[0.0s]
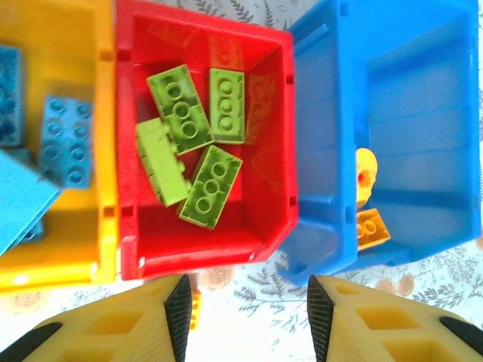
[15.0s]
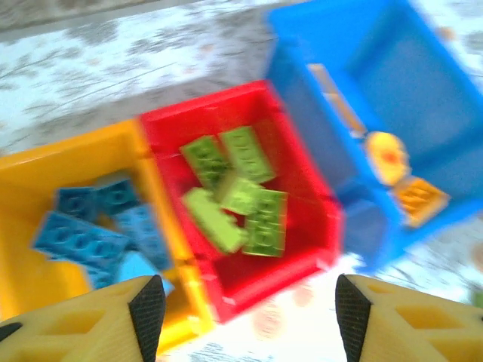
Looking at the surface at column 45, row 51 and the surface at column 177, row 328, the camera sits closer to the surface at column 177, row 328.
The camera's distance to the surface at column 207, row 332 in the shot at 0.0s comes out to 27.0 cm.
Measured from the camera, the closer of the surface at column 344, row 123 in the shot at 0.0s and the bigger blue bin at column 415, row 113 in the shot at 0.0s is the surface at column 344, row 123 in the shot at 0.0s.
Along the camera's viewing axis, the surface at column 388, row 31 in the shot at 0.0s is 27.0 cm out.
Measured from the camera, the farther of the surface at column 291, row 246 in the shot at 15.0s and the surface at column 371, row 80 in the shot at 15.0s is the surface at column 371, row 80 in the shot at 15.0s.
